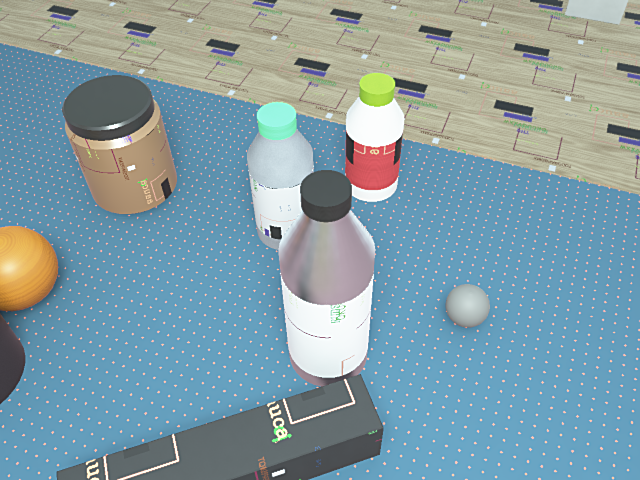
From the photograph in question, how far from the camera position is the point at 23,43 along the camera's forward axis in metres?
2.420

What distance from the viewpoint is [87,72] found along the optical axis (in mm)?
754

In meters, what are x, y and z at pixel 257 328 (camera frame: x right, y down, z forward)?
(-0.051, 0.072, 0.519)

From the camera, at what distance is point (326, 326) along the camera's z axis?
41.9 centimetres

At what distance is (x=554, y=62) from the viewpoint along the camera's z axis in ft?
7.486

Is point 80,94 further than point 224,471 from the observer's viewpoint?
Yes

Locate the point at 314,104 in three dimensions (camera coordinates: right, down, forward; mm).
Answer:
(-19, -459, 2149)

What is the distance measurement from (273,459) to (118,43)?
7.596 ft

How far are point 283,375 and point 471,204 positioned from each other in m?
0.249

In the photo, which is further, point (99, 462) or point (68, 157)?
point (68, 157)

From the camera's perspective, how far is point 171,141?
0.671m

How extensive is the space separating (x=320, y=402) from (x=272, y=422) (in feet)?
0.113

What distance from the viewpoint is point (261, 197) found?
0.527 metres

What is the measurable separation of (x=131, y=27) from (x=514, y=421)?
94.57 inches

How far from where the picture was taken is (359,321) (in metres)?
0.430

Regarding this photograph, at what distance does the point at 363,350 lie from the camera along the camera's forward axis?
470 millimetres
